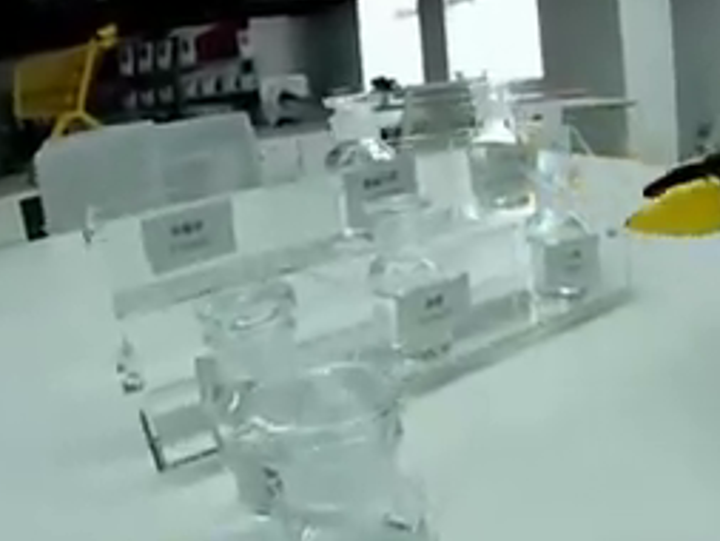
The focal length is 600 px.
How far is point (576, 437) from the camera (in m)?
0.26
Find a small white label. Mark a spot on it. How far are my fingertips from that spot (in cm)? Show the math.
Where the fingertips would meet: pixel (422, 503), depth ~ 12.4 cm
Small white label: pixel (431, 306), depth ~ 33.0 cm
Ahead = object depth - fingertip depth = 33.0 - 12.4 = 20.6 cm
Right of the fingertips ~ 0.1 cm
Down from the fingertips ~ -3.1 cm
Straight-line distance = sqrt(ahead**2 + right**2 + down**2) = sqrt(20.6**2 + 0.1**2 + (-3.1)**2) = 20.8 cm
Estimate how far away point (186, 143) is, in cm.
106.7
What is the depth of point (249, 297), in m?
0.21
